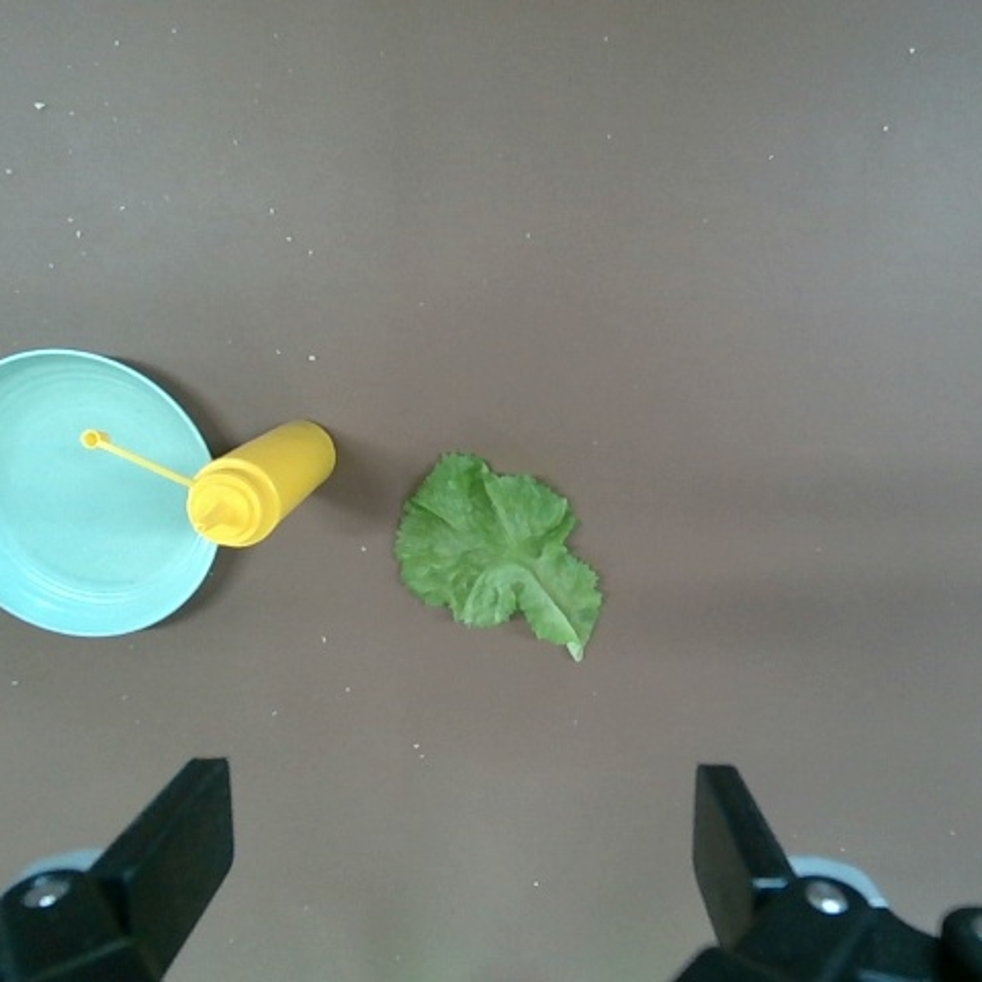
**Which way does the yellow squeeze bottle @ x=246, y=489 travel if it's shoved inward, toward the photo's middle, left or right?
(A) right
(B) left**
A

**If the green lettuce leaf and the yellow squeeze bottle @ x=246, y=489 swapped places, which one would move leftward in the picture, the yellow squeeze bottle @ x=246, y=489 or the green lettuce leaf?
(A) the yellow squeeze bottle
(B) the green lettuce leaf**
B

